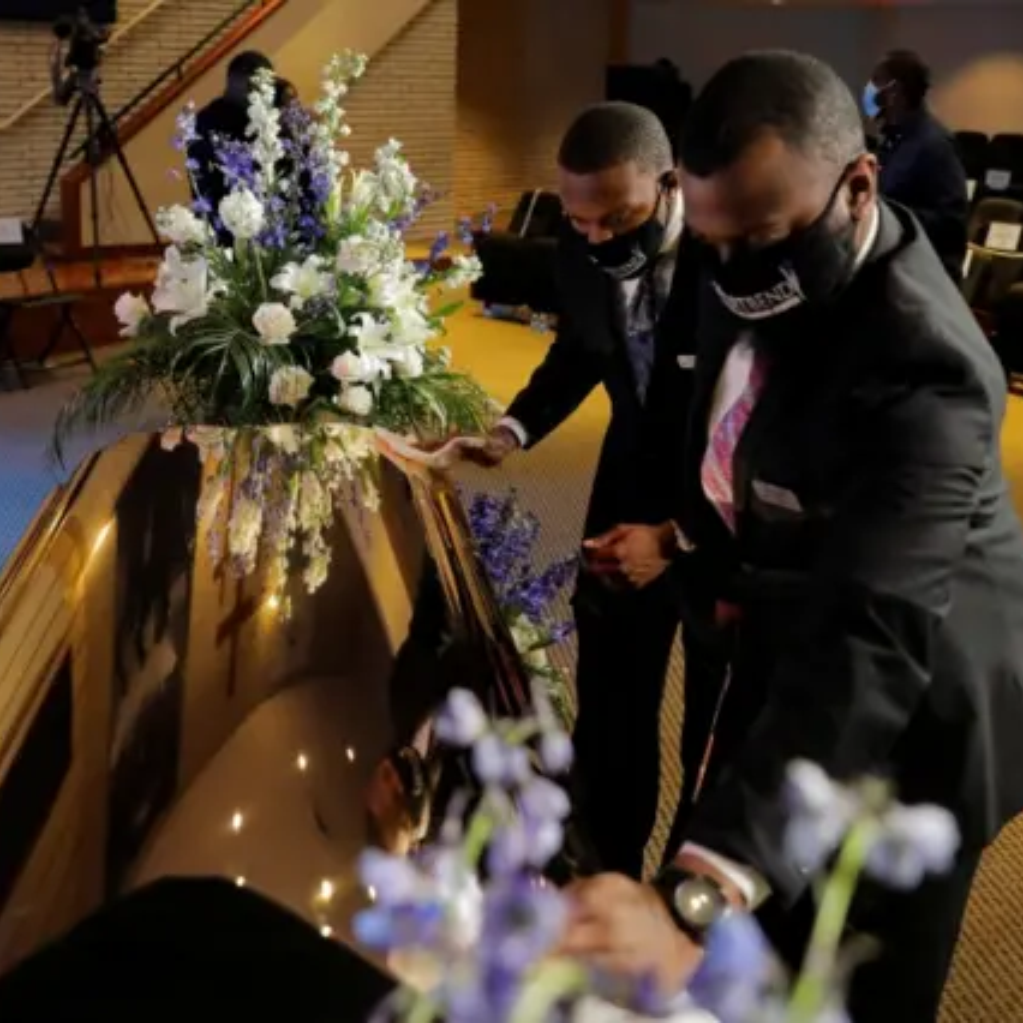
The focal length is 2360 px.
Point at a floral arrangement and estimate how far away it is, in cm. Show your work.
Position in the image: (289, 327)
Opposite edges: (255, 567), (342, 54)
Apparent size = √((342 - 255)² + (567 - 54)²) = 520 px
Actual size ≈ 78.5 cm
Distance = focal length · actual size / apparent size = 2360 · 78.5 / 520 = 356.3 cm
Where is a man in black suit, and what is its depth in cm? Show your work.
Position in the image: (635, 457)
Opposite edges: (613, 104), (635, 875)
Apparent size = √((635 - 613)² + (875 - 104)²) = 771 px
Actual size ≈ 115.9 cm
Distance = focal length · actual size / apparent size = 2360 · 115.9 / 771 = 354.8 cm
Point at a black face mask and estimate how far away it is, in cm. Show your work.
Position in the image: (791, 267)
Opposite edges: (724, 306), (856, 231)
Apparent size = √((856 - 724)² + (306 - 231)²) = 152 px
Actual size ≈ 16.2 cm
Distance = focal length · actual size / apparent size = 2360 · 16.2 / 152 = 251.5 cm
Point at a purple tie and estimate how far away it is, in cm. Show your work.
Position in the image: (731, 443)
Opposite edges: (714, 507), (755, 354)
Apparent size = √((755 - 714)² + (507 - 354)²) = 158 px
Actual size ≈ 18.9 cm
Distance = focal length · actual size / apparent size = 2360 · 18.9 / 158 = 282.3 cm
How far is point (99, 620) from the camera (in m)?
2.455
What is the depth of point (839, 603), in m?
2.454
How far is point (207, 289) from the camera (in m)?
3.619
